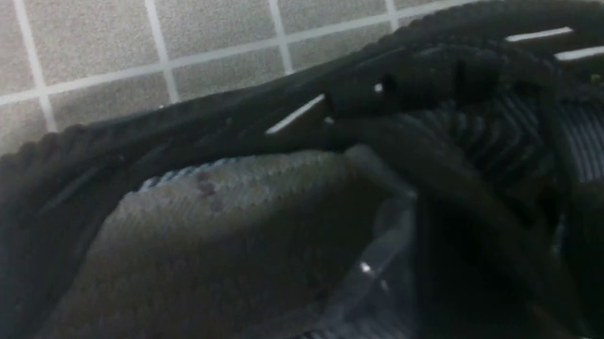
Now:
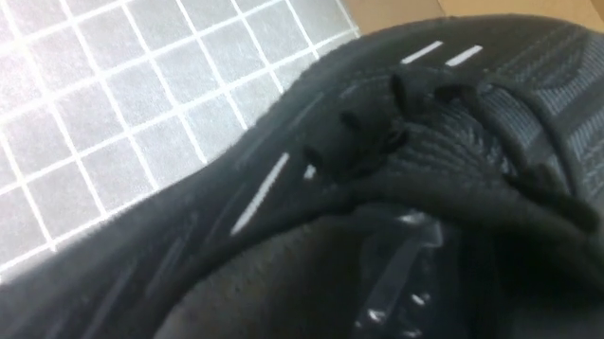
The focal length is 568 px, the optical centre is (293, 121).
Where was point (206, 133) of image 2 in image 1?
out of view
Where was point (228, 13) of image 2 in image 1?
out of view
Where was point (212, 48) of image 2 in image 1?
out of view
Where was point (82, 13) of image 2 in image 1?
out of view
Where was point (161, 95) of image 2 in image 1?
out of view
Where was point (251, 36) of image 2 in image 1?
out of view
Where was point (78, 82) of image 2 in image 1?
out of view
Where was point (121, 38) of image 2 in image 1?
out of view
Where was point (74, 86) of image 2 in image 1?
out of view
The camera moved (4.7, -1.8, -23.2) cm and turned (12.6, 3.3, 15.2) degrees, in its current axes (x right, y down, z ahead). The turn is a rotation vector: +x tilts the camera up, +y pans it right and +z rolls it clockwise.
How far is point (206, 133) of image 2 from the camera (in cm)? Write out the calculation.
In image 1: out of view, so can't triangulate
Depth: about 42.9 cm
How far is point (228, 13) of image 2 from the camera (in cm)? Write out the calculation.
In image 1: out of view, so can't triangulate
Depth: about 45.5 cm
